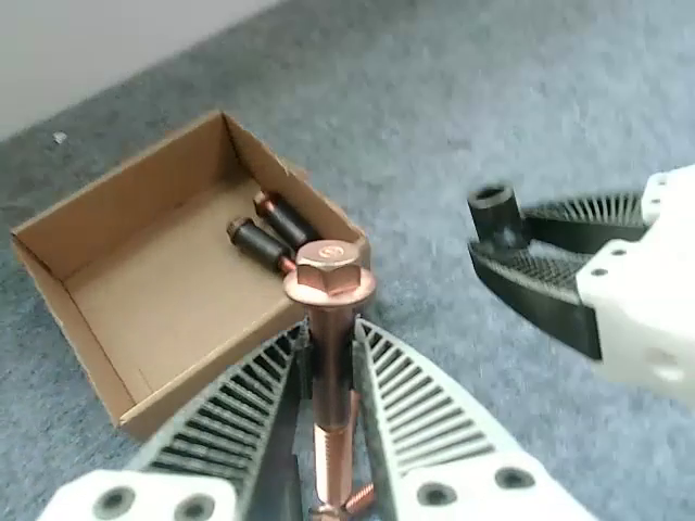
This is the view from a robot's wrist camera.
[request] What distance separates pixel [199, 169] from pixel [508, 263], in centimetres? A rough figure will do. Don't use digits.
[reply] Twenty-four centimetres.
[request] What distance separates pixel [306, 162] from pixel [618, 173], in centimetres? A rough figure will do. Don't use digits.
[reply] Twenty-two centimetres.
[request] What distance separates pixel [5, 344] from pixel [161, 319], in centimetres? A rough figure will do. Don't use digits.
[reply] Ten centimetres.
